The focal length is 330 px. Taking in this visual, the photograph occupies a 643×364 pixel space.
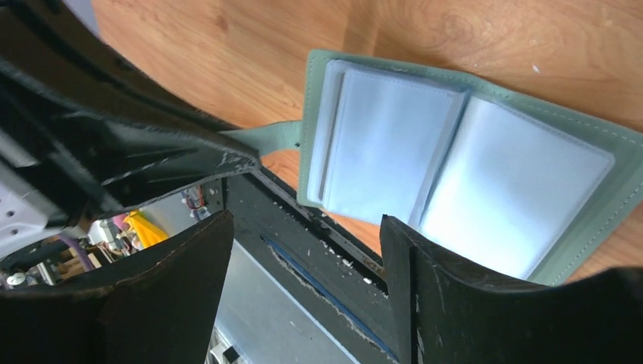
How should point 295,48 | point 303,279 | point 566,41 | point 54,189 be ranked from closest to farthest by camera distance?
point 566,41, point 54,189, point 295,48, point 303,279

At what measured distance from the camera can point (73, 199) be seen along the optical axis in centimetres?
16.0

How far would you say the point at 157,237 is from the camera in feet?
2.372

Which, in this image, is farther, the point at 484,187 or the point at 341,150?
the point at 341,150

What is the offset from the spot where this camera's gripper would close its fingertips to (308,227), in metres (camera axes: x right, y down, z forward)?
(-0.004, 0.028, 0.164)

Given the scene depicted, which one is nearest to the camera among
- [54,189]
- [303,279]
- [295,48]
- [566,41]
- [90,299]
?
[90,299]

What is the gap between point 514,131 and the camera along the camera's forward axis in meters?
0.141

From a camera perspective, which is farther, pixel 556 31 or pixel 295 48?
pixel 295 48

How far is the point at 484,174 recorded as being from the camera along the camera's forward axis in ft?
0.513

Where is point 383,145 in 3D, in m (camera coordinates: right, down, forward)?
(0.035, -0.018, 0.173)

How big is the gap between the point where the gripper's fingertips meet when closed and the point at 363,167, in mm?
53

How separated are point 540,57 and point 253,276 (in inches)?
16.13

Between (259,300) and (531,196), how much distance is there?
0.410 metres

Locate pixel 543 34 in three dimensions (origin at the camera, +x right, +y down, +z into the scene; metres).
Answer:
(0.090, -0.059, 0.129)

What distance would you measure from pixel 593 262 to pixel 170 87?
0.427m

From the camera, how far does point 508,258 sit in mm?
162

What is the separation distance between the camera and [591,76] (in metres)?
0.124

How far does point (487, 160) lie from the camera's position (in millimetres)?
153

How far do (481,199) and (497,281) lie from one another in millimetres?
102

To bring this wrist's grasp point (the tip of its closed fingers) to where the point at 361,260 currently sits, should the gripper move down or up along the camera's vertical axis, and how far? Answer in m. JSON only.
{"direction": "down", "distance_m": 0.051}

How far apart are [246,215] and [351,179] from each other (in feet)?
0.746

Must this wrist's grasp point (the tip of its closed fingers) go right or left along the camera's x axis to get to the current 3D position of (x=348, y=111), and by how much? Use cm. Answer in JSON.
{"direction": "right", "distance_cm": 2.2}

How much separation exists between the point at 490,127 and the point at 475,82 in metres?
0.024

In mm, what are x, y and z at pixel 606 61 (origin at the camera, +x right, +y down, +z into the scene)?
(107, -44, 120)

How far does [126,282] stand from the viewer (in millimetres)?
71

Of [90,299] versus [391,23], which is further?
[391,23]

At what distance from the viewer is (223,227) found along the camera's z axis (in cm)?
13.3
